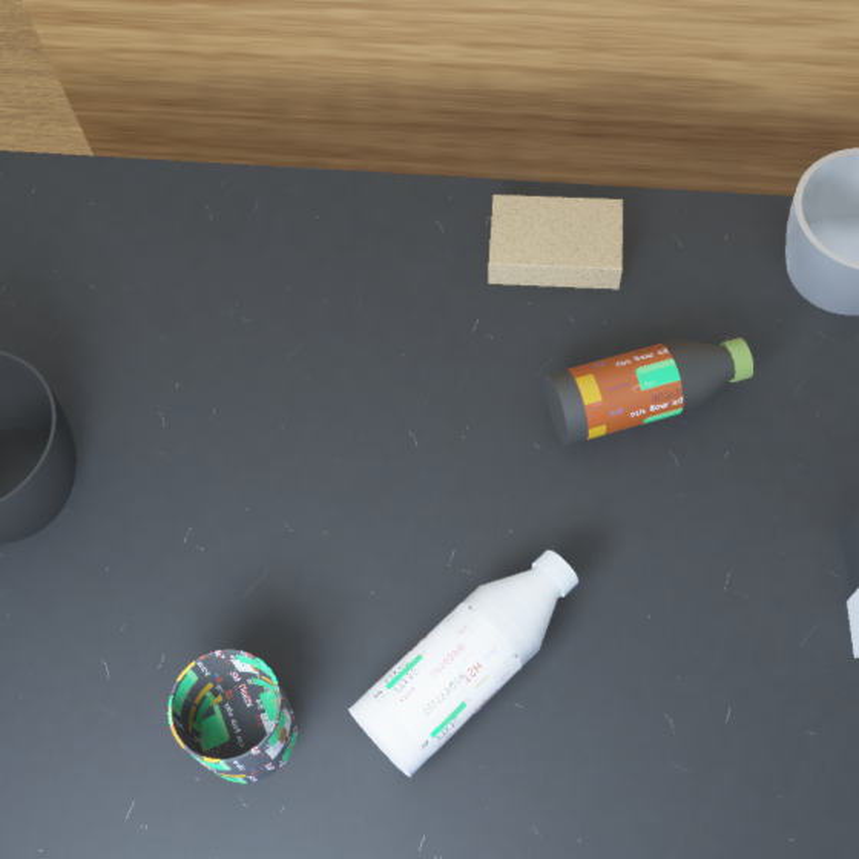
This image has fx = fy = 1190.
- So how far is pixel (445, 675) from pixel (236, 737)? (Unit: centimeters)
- 15.1cm
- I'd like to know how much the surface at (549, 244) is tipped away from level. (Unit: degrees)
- 0°
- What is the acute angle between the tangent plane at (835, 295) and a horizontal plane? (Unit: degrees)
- 81°
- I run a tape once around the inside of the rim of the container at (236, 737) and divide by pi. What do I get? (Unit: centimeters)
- 6.5cm
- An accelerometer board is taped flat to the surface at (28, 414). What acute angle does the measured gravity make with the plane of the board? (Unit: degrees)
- 20°
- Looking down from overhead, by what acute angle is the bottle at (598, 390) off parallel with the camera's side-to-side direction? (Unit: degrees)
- 16°
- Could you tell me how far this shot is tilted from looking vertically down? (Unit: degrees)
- 26°
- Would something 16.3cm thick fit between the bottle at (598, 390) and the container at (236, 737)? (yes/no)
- Yes
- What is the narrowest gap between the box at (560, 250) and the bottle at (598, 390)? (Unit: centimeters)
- 7.2cm
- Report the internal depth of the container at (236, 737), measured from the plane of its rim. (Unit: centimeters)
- 7.4cm
